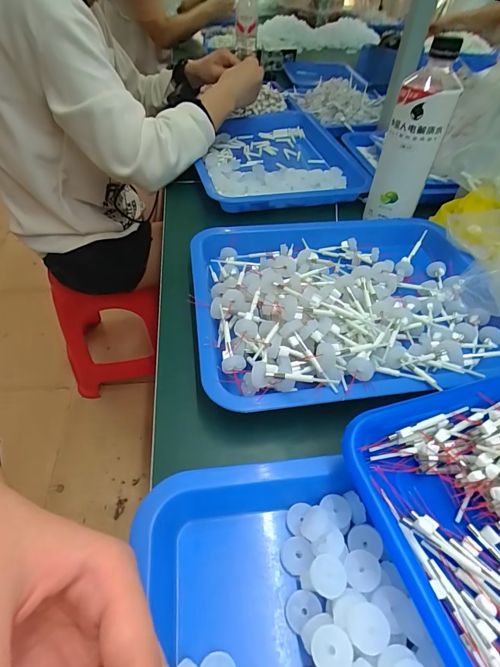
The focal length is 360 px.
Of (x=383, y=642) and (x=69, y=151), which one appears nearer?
(x=383, y=642)

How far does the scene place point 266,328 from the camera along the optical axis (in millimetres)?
329

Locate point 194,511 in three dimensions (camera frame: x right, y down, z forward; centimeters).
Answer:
(-3.8, 12.1, 24.3)

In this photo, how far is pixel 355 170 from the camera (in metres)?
0.60

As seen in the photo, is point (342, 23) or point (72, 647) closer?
point (72, 647)

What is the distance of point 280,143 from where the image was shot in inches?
28.11

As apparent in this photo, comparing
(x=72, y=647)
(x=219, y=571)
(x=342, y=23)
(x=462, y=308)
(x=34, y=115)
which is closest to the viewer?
(x=72, y=647)

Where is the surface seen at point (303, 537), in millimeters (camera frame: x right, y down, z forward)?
(35, 134, 236)

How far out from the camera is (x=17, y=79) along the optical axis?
0.56 metres

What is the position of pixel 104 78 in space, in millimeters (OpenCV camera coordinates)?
(-209, -365, 513)

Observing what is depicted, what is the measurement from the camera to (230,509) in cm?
24.8

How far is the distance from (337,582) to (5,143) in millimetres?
799

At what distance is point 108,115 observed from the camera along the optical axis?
19.44 inches

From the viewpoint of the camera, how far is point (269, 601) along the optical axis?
21.9 cm

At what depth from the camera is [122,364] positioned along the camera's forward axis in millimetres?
1109

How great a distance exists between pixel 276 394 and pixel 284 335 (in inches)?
2.01

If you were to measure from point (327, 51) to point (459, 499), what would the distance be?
182.3cm

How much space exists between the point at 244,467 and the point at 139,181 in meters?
0.50

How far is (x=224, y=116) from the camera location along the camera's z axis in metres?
0.74

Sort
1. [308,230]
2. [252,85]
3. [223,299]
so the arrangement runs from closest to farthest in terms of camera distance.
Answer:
[223,299] → [308,230] → [252,85]

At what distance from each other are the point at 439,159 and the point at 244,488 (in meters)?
0.60

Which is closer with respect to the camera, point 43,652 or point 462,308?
point 43,652

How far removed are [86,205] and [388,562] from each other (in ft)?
2.59
